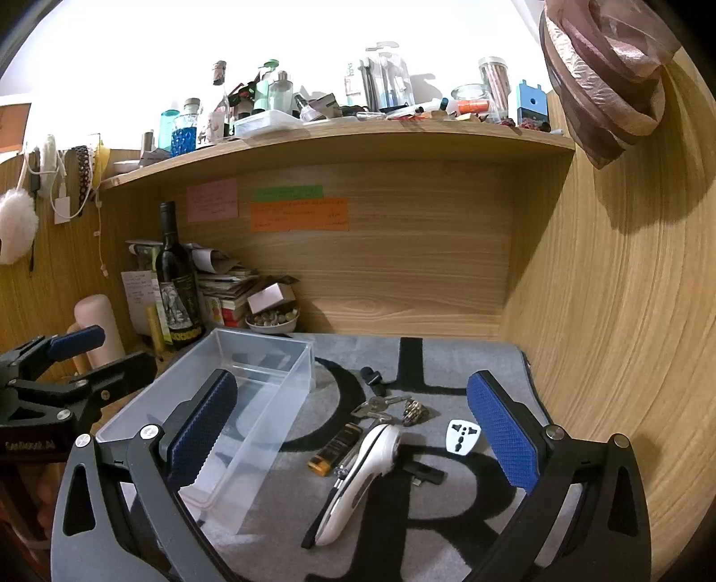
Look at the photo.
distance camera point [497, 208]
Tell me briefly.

About 44.8 centimeters.

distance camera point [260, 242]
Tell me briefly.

About 55.5 centimeters.

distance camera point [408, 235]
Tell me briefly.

About 50.1 centimeters.

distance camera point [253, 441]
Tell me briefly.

About 20.6 centimeters.

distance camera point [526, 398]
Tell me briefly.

About 32.1 centimeters.

